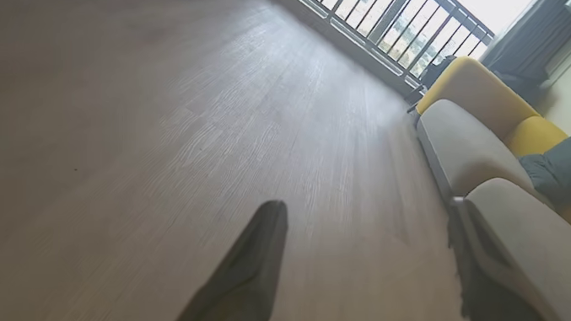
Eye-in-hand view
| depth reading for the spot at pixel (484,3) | 3.28 m |
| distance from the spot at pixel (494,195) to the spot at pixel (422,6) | 2.37 m |
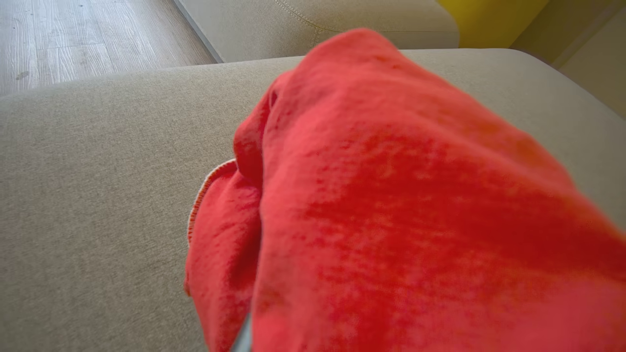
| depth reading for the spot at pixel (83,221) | 0.14 m |
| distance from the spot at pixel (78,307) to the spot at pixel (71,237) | 0.04 m |
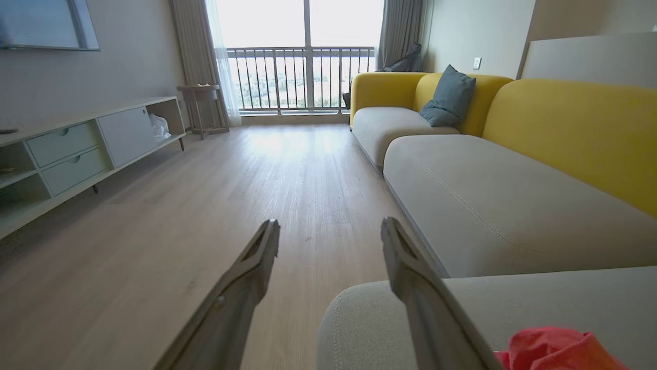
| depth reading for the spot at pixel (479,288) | 0.45 m |
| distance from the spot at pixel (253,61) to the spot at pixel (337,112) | 1.24 m |
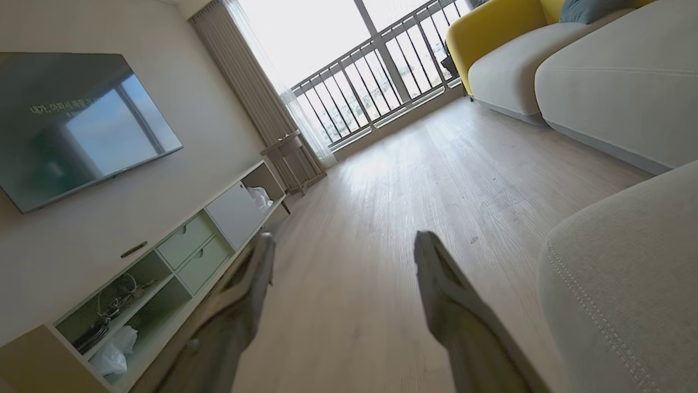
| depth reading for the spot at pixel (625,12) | 1.32 m |
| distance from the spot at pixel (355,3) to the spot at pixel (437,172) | 2.27 m |
